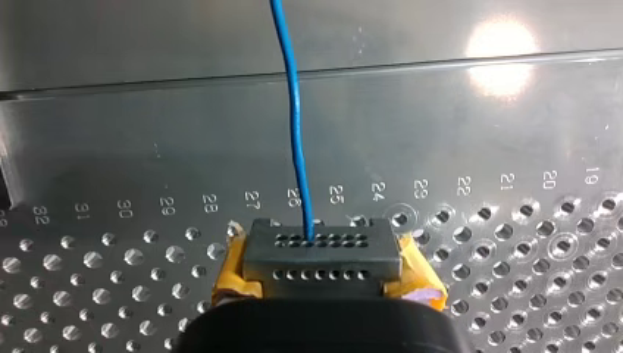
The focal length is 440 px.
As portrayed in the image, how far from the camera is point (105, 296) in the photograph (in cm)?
22.3

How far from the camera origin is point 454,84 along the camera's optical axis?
19.5 cm

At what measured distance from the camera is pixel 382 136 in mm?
201

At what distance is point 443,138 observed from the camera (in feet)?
0.662

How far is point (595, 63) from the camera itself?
7.58 inches

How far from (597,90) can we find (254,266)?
0.572ft

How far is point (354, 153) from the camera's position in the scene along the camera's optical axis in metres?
0.203

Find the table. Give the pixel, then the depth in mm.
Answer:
(516, 243), 218 mm

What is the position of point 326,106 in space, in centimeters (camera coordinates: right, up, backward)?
(0.6, 3.7, -19.7)

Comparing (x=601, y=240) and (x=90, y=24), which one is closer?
(x=90, y=24)

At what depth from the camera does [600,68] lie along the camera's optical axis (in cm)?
19.3

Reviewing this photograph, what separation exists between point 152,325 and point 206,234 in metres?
0.059

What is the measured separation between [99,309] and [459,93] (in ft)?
0.668

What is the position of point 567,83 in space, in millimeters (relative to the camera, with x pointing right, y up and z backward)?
(112, 46, -195)

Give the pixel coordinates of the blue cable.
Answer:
[294,124]

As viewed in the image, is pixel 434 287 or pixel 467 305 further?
pixel 467 305

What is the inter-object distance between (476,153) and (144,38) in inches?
6.08

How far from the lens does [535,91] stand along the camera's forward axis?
0.643 feet

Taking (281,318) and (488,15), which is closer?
(281,318)
